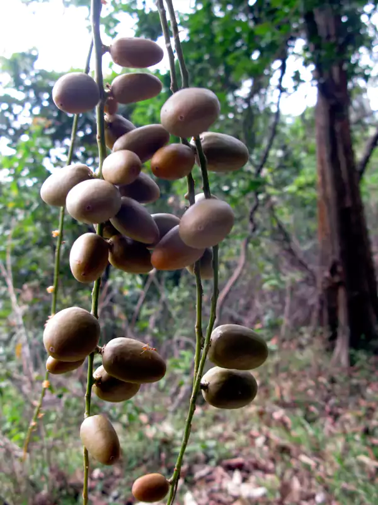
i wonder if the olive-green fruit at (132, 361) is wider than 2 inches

no

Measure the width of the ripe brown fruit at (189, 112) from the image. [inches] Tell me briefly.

Maybe 0.9 inches.

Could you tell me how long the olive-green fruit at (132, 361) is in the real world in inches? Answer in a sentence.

It's about 1.3 inches long.

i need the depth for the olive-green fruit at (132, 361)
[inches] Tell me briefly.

Depth: 11.5 inches.

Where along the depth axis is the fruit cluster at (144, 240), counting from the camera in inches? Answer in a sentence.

The fruit cluster at (144, 240) sits about 11.8 inches away.

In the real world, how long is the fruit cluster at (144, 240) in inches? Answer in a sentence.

It's about 9.1 inches long.

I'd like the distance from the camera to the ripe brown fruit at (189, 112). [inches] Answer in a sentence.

I'd say 10.9 inches.

